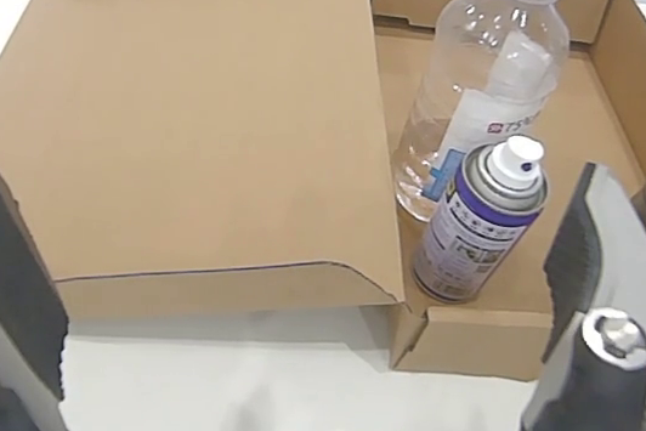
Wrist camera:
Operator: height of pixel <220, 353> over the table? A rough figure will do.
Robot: about 0 centimeters
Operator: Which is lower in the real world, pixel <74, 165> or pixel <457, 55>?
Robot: pixel <74, 165>
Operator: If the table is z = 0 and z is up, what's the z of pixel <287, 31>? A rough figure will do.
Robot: about 5 centimeters
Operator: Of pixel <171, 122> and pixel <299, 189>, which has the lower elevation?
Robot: pixel <171, 122>
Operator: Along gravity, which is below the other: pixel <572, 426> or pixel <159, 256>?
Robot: pixel <159, 256>
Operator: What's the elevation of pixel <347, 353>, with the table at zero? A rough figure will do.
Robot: about 0 centimeters
